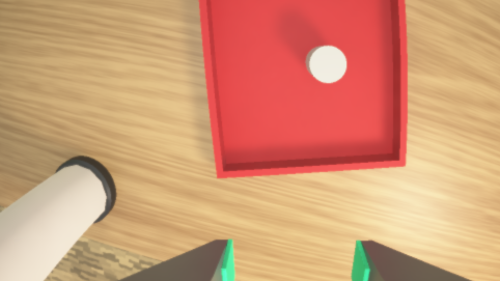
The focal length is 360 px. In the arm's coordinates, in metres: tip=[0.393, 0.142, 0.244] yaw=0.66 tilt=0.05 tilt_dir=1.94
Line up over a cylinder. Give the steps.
Cylinder: pixel (326, 63)
Spot straight below the gripper: (282, 114)
Error right in the image ≈ 0.042 m
Error up in the image ≈ 0.060 m
Image right, in the arm's axes = (cos(yaw), sin(yaw)) = (cos(0.66), sin(0.66)) = (0.790, 0.613)
Image up, in the arm's axes = (-sin(yaw), cos(yaw)) = (-0.613, 0.790)
Move = error right × image right + error up × image up = 0.042 × (0.790, 0.613) + 0.060 × (-0.613, 0.790) = (-0.004, 0.073) m
Goal = tip + move = (0.393, 0.142) + (-0.004, 0.073) = (0.389, 0.215) m
Distance to move = √((-0.004)² + 0.073²) = 0.073 m
Lined up already (within 0.02 m)? 0.073 ≥ 0.02, so no
